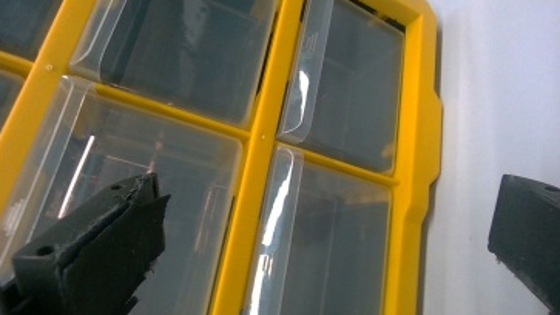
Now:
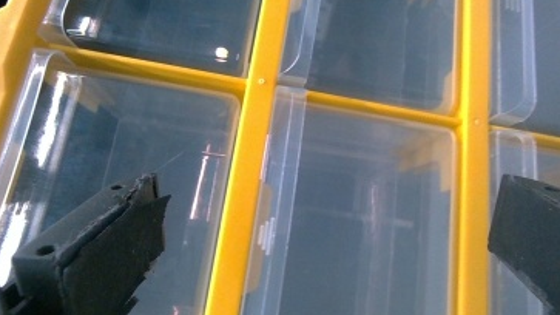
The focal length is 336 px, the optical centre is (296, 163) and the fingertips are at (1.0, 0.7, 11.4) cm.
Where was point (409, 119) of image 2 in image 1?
[201, 126]
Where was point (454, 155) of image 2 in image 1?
[238, 164]
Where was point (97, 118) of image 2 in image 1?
out of view
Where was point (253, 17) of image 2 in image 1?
[57, 6]
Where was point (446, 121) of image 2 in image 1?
[237, 132]
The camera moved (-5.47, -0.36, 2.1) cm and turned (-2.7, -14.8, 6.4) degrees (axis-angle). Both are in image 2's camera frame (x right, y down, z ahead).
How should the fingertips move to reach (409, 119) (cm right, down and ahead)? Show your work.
In image 1: (201, 126)
Lens distortion: small
Corrected for the turn = (201, 126) rotated by (2.7, 14.8, -6.4) degrees = (286, 117)
Parallax in x = 286 − 409 = -123 px
Pixels from centre = 286 − 296 = -10 px
Depth = (focal length × move right − pixels from centre × move ahead) / parallax = (336 × (-5.47) − (-10) × 2.1) / (-123) = (-1837.92 − (-21)) / (-123) = -1816.92 / (-123) = 14.8 cm
Right of the camera = (x − centre x) × depth / focal length = (409 − 296) × 14.8 / 336 = 5.0 cm
Down from the camera = (y − centre y) × depth / focal length = (119 − 163) × 14.8 / 336 = -1.9 cm
From the fingertips = (right, down, depth) − fingertips = (5.0, -1.9, 14.8) − (1.0, 0.7, 11.4) = (4.0, -2.6, 3.4) cm
Is that point where the fingertips would close? no
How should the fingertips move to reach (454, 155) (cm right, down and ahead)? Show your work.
In image 1: (238, 164)
Lens distortion: small
Corrected for the turn = (238, 164) rotated by (2.7, 14.8, -6.4) degrees = (325, 150)
Parallax in x = 325 − 454 = -129 px
Pixels from centre = 325 − 296 = 29 px
Depth = (focal length × move right − pixels from centre × move ahead) / parallax = (336 × (-5.47) − 29 × 2.1) / (-129) = (-1837.92 − 60.9) / (-129) = -1898.82 / (-129) = 14.7 cm
Right of the camera = (x − centre x) × depth / focal length = (454 − 296) × 14.7 / 336 = 6.9 cm
Down from the camera = (y − centre y) × depth / focal length = (155 − 163) × 14.7 / 336 = -0.3 cm
From the fingertips = (right, down, depth) − fingertips = (6.9, -0.3, 14.7) − (1.0, 0.7, 11.4) = (5.9, -1.0, 3.3) cm
Is that point where the fingertips would close? no
